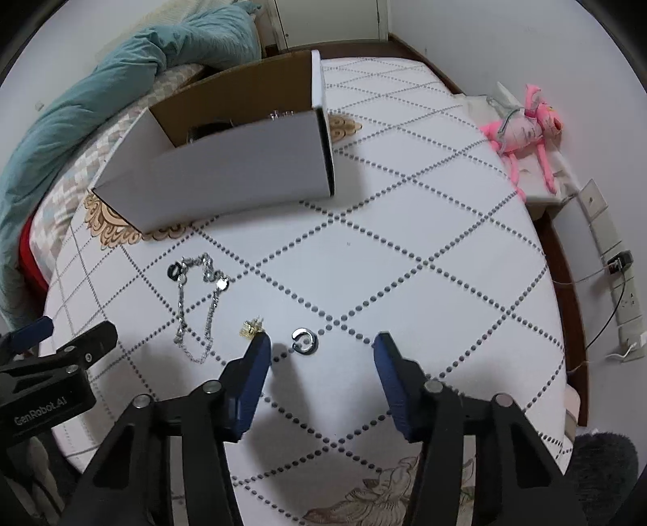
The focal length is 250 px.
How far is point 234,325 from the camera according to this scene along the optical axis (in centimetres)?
14.1

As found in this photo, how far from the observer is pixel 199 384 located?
129 mm

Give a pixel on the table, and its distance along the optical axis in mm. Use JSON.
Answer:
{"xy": [425, 243], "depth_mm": 144}

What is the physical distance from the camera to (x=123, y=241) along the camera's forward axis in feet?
0.612

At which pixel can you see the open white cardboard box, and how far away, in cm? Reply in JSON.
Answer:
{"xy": [243, 170], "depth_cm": 13.6}

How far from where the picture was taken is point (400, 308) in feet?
0.431

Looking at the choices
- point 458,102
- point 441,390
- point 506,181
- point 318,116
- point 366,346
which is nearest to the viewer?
point 441,390

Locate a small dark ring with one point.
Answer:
[175,270]

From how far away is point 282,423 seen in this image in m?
0.116

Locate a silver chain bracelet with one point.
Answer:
(198, 300)

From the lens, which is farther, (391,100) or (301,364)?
(391,100)

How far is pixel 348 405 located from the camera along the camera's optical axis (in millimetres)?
116

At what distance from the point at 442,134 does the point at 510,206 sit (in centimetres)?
9.0

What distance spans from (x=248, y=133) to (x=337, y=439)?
165mm

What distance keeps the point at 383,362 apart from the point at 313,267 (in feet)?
0.232

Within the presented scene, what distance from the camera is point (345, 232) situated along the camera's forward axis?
154mm

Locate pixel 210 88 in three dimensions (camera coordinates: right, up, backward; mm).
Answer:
(-104, 173, -167)

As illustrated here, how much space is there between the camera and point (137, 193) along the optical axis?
136 millimetres

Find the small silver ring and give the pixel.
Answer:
(304, 341)

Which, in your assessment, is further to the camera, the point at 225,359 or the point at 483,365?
the point at 225,359

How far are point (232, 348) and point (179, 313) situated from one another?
0.049 meters

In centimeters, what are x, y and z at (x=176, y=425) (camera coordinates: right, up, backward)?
(-4.8, -5.0, -6.1)

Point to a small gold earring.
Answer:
(252, 327)
